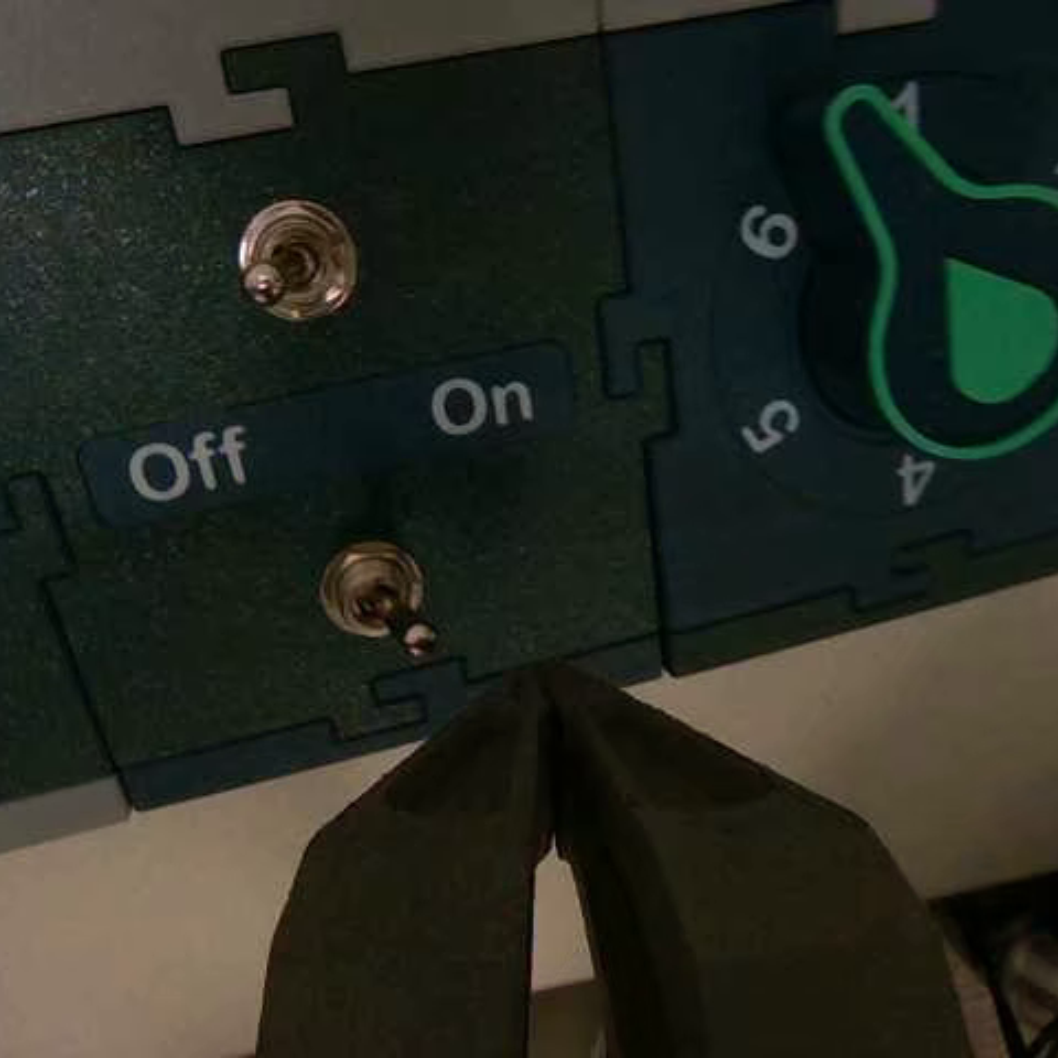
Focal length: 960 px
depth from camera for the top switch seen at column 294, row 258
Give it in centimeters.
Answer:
13.9
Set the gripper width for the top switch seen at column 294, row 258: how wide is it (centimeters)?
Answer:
1.7
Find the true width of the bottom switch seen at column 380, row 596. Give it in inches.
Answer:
0.7
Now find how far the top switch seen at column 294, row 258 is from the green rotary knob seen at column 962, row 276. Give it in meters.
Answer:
0.098
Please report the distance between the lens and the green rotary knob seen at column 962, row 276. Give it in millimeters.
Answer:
140
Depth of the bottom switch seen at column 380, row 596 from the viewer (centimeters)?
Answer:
15.7
